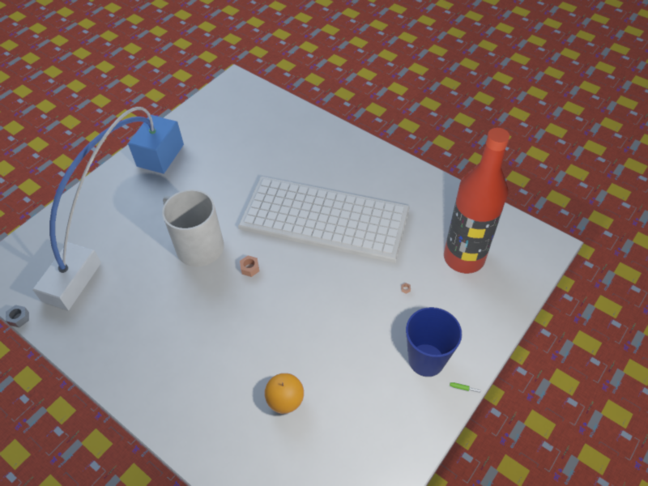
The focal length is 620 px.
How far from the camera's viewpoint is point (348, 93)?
99.22 inches

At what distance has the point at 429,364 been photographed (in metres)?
0.932

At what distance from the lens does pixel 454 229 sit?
1039 mm

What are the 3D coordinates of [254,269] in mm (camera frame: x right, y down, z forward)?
(-123, 47, 1099)

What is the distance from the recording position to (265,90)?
1.407 meters

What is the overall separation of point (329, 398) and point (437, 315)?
214 millimetres

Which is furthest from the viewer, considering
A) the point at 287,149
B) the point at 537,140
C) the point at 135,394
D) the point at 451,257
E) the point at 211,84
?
the point at 537,140

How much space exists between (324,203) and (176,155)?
34.2 centimetres

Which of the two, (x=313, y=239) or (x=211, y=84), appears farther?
(x=211, y=84)

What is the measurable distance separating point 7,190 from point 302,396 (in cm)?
176.9

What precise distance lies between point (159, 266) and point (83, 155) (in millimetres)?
234

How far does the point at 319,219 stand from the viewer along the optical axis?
116.2cm

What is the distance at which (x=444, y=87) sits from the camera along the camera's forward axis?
8.306ft

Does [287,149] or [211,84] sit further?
[211,84]

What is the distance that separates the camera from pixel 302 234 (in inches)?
45.02

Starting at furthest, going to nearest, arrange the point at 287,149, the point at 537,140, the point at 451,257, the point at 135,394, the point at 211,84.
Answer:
the point at 537,140
the point at 211,84
the point at 287,149
the point at 451,257
the point at 135,394

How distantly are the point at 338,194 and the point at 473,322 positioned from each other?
35.4 cm

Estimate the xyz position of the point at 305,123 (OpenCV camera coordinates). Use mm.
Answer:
(-39, -258, 1340)

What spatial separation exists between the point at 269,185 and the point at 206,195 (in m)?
0.170

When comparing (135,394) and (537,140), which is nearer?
(135,394)

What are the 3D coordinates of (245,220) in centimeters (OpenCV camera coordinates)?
(-14.8, -4.2, 116.3)

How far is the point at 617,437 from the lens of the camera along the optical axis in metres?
1.672

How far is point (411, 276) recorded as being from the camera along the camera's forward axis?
1102 mm
